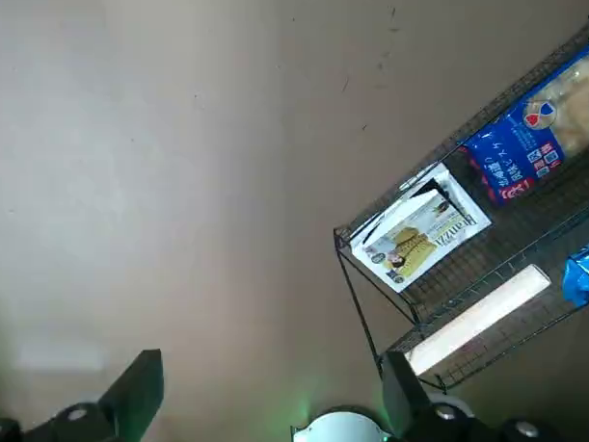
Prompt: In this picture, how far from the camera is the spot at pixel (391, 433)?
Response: I'd estimate 65.6cm.

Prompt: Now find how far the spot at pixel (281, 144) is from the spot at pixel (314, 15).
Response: Just about 15.9cm.

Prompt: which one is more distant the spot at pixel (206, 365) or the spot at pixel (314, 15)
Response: The spot at pixel (206, 365) is farther.

